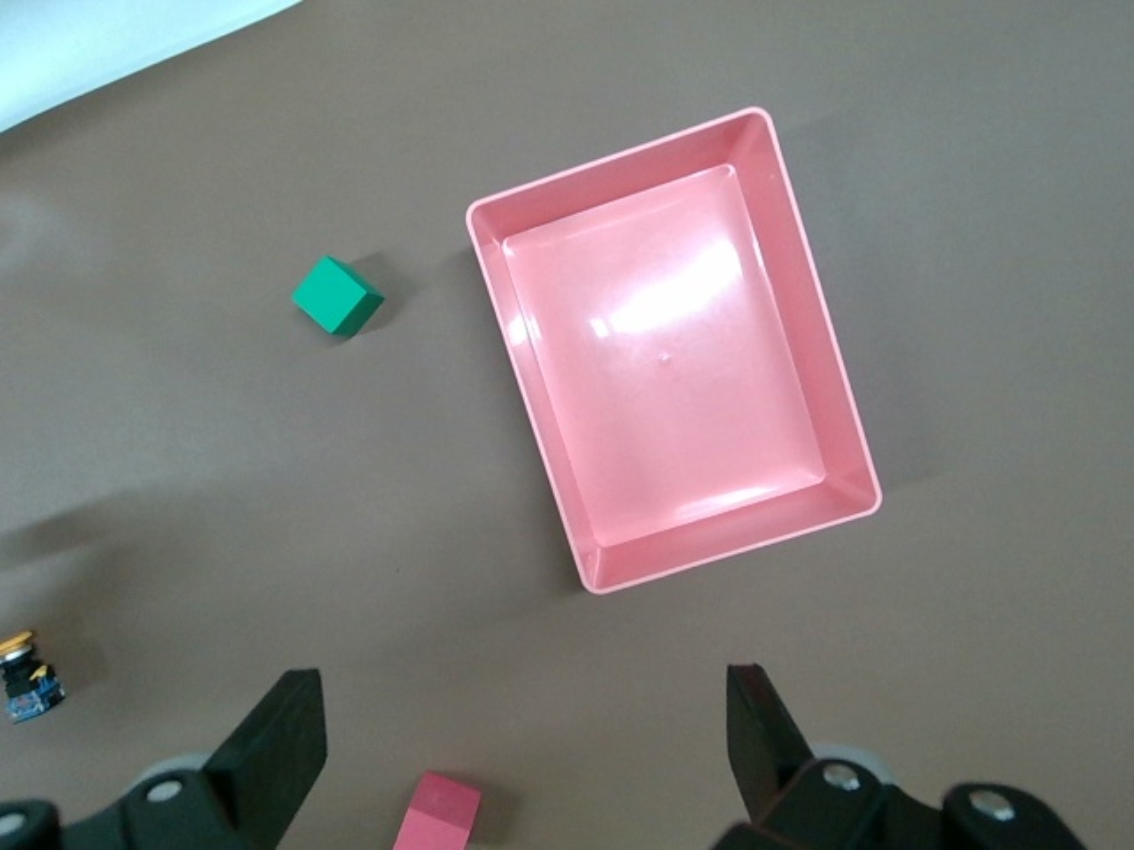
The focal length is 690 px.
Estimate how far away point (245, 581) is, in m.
0.664
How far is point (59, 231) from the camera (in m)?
0.641
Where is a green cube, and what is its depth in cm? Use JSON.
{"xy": [332, 293], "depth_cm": 58.6}
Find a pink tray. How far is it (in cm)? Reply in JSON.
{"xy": [651, 275], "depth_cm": 61.3}
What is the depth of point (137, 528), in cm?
66.5
